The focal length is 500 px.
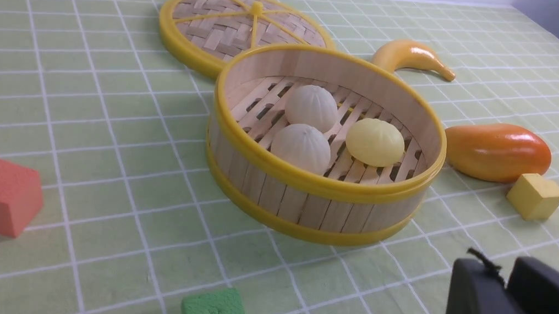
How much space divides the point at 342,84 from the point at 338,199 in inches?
8.01

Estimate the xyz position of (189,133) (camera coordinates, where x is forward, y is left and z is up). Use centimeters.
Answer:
(47.0, 8.4, 2.2)

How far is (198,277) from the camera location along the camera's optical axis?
1.161 feet

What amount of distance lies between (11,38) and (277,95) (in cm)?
26.8

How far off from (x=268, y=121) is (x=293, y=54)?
93 millimetres

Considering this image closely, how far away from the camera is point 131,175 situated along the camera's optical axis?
1.354 ft

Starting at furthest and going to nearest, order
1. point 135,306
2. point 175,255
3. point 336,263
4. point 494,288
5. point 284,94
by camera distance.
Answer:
point 284,94 > point 336,263 > point 175,255 > point 135,306 > point 494,288

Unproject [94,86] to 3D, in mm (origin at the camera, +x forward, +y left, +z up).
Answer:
(488, 176, 67)

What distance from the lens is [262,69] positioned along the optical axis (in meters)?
0.515

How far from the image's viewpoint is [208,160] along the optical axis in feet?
1.441

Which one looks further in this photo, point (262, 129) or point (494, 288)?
point (262, 129)

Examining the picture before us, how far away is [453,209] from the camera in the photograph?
483mm

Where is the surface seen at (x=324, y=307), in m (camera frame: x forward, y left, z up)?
(0.359, -0.033, -0.110)

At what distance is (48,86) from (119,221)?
175 mm

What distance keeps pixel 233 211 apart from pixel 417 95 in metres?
0.236

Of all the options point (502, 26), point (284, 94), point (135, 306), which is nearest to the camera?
point (135, 306)

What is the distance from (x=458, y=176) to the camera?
0.528 meters

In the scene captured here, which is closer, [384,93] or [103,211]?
[103,211]

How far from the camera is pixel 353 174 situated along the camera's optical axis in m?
0.442

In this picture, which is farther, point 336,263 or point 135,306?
point 336,263

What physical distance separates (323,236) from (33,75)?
1.013ft

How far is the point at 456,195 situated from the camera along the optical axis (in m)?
0.502

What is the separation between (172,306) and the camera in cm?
33.2
